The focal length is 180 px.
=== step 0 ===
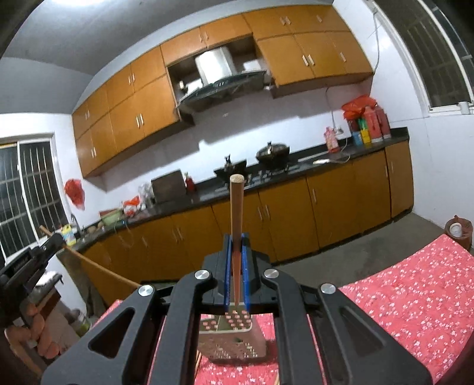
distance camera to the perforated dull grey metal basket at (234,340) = 0.22 m.
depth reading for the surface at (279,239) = 1.41 m.
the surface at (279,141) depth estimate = 1.78 m.
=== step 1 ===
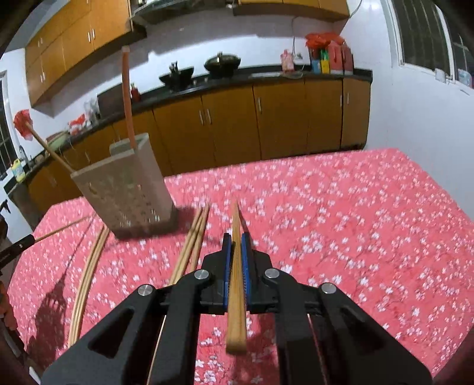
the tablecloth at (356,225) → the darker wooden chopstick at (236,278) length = 0.22 m.
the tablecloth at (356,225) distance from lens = 0.22 m.
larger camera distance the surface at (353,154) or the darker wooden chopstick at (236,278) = The surface at (353,154).
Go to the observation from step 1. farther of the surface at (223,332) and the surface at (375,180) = The surface at (375,180).
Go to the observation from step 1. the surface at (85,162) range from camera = 1.25 m.
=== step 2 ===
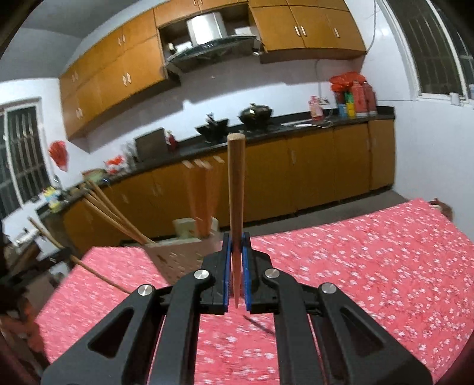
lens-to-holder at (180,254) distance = 0.27 m.
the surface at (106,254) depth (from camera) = 0.51 m.
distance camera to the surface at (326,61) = 1.50 m.
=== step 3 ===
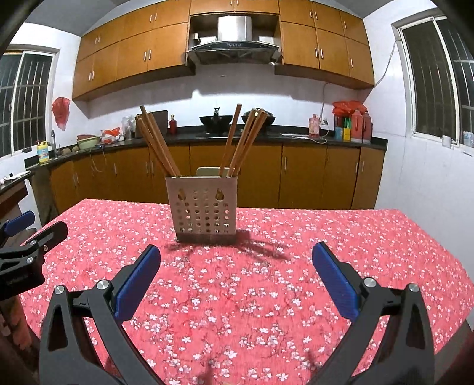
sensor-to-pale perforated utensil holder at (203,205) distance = 0.34 m.
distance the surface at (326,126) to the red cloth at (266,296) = 2.18 m.
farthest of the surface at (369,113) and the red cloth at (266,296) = The surface at (369,113).
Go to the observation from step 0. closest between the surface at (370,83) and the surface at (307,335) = The surface at (307,335).
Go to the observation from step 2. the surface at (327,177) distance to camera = 1.43 m.
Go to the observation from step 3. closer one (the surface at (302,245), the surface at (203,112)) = The surface at (302,245).
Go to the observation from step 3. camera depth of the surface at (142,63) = 1.33 m.
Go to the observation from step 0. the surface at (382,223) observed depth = 1.30 m.
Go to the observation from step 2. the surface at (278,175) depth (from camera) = 1.44 m.
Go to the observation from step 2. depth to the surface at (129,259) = 0.47 m.
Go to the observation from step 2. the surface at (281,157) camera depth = 1.39 m.
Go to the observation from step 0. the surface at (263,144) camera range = 1.80 m.
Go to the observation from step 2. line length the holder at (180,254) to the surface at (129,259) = 0.33 m.
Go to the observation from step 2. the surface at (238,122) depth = 1.83 m.
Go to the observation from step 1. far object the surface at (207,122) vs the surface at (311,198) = The surface at (207,122).
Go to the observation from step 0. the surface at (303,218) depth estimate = 1.35 m.
